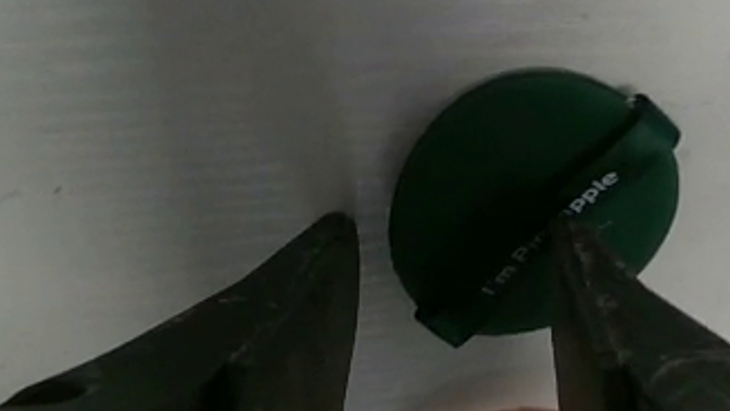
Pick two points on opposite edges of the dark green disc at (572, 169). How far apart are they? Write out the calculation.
Actual size ≈ 5.2 cm
Edge pixels: (397, 272), (667, 114)
Size in the image = sqrt((667 - 397)^2 + (272 - 114)^2) = 313 px
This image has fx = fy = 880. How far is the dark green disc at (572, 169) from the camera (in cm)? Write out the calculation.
Depth = focal length * actual size / size in the image = 880 * 5.2 / 313 = 14.6 cm
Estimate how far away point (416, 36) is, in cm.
13.4
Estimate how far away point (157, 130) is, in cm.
13.3
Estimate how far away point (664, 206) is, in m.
0.15
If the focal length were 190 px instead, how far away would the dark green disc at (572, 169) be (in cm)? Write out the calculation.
Depth = focal length * actual size / size in the image = 190 * 5.2 / 313 = 3.2 cm
